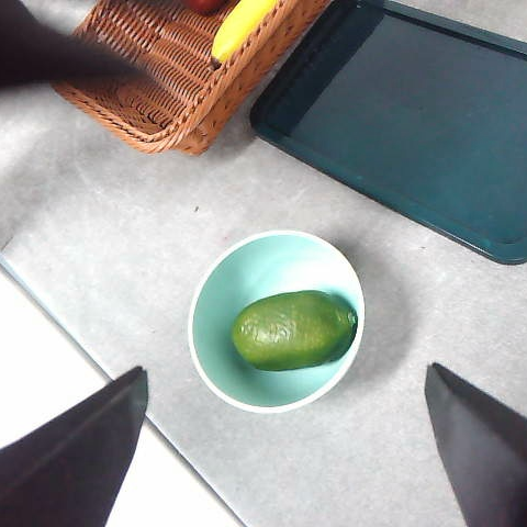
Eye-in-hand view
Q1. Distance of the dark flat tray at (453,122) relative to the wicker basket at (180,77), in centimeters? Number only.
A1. 26.6

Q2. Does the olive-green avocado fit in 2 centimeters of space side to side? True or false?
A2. False

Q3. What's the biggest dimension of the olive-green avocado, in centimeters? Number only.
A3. 8.4

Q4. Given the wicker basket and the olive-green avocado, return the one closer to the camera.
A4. olive-green avocado

